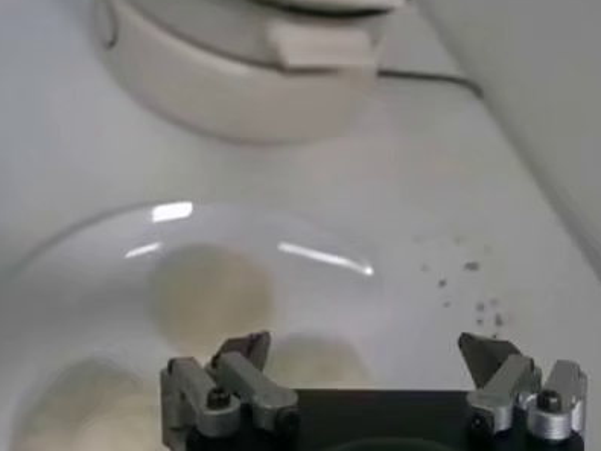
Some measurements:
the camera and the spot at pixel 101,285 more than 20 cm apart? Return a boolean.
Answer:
true
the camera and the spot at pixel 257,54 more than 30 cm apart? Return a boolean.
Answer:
true
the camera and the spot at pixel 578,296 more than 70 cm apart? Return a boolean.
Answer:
false
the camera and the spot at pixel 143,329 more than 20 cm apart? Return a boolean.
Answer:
true
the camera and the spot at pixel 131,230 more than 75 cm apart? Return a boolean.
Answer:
false
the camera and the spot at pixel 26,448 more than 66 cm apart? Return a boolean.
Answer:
false
